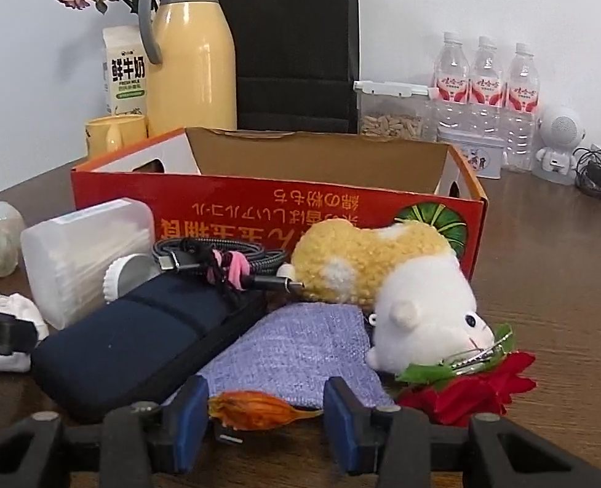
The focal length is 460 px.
Say whether the surface at (310, 163) sits closer to the lens than the dried orange flower at pixel (260, 409) does.
No
Estimate the camera's range to the red rose at pixel (469, 393). Report lengths in centimetres. Digits only.
16.8
How far is the dried orange flower at pixel (260, 409) from the red rose at pixel (469, 393) in centimetres? Digits only.
8.4
I'd like the distance from the camera to the surface at (460, 157). Report lengths in centimetres. Digits only.
42.2
How much distance separates the camera from the surface at (84, 326) in centimetres? Digits only.
21.4
Please tell me the depth of the surface at (587, 139) as seen from the camera. Report lengths in centimetres. Digits only.
71.2
How do the surface at (473, 47) and the surface at (289, 276) compare, which is closer to the camera?
surface at (289, 276)
Length of the straight line joining the surface at (460, 157) and the surface at (289, 276) in centimetres? Digits only.
24.4
